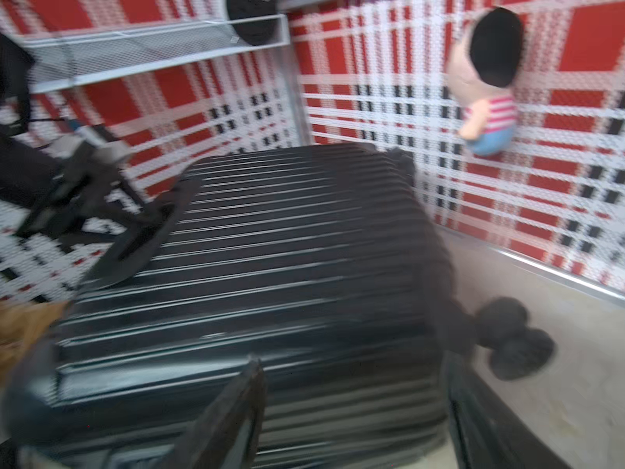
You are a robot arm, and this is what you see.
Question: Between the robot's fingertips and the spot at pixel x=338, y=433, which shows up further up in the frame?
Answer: In the frame, the robot's fingertips appear further up.

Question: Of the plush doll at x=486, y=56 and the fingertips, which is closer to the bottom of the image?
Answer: The fingertips are closer to the bottom edge than the plush doll at x=486, y=56.

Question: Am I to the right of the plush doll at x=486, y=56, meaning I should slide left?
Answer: no

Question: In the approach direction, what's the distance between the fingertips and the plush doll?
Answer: 33.6 cm.

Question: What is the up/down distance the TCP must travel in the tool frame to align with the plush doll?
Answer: Looks like 12.6 cm up.

